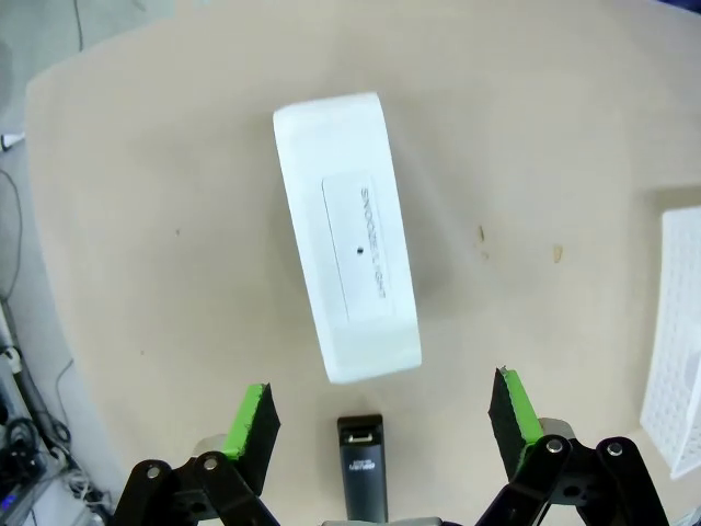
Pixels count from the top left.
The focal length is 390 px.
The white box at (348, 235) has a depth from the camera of 17 centimeters.
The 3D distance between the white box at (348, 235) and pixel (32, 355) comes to 171 centimeters.
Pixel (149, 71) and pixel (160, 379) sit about 22 centimeters from each other.
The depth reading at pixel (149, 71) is 21 centimeters.
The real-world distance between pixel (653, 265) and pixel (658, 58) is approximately 16 centimeters.
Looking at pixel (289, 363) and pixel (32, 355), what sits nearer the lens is pixel (289, 363).
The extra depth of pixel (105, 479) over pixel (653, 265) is 112 centimeters.
